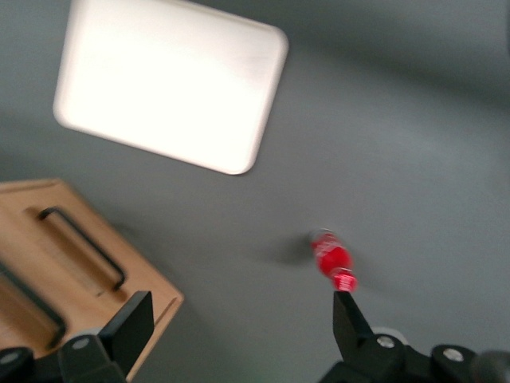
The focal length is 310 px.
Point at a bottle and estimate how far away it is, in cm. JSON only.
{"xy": [333, 260], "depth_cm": 45.4}
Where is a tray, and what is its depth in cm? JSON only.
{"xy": [171, 88], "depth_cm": 56.6}
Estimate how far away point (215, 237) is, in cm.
60.0
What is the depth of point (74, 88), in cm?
57.3
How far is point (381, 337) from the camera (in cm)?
9.7
